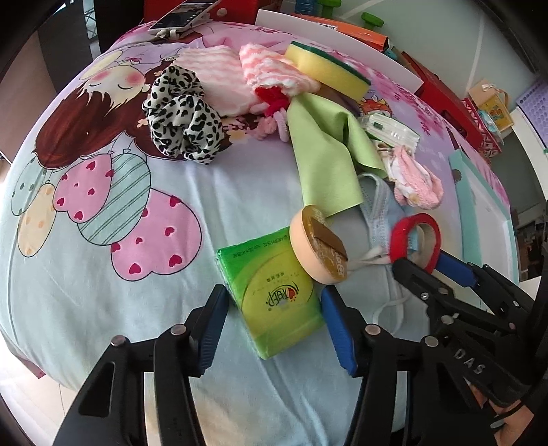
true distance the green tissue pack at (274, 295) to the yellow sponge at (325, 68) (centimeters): 18.8
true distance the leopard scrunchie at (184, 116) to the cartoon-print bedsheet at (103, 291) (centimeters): 12.1
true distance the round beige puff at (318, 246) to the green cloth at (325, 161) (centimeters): 6.3
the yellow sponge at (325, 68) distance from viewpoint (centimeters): 13.9
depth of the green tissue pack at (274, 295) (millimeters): 105
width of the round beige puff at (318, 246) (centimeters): 4.3
